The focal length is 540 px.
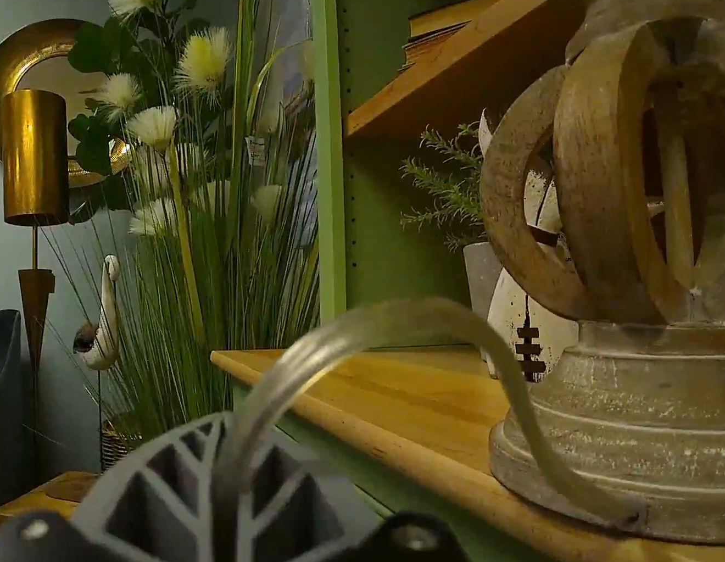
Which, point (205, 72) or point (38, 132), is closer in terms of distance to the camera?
point (205, 72)

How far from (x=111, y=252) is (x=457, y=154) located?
1.883m

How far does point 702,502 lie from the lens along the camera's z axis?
0.479ft

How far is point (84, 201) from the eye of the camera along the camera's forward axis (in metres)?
1.890

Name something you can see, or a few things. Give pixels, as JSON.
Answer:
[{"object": "cable", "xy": [297, 353]}]

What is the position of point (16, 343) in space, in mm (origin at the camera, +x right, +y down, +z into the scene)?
(-1209, 228, 1677)

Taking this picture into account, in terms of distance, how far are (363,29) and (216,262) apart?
0.539 m

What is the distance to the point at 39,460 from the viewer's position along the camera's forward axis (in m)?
1.870

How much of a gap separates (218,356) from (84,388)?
161.0 cm

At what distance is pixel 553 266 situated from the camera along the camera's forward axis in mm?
222

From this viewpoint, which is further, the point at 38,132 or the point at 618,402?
the point at 38,132

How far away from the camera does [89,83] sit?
6.664 feet

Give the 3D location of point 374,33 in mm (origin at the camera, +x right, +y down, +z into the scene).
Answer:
(28, -372, 807)

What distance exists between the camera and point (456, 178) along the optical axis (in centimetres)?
64.4

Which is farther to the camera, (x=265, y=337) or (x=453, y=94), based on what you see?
(x=265, y=337)

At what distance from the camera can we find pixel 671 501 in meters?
0.149

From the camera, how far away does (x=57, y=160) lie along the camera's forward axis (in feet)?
5.003

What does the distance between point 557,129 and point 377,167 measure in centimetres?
61.5
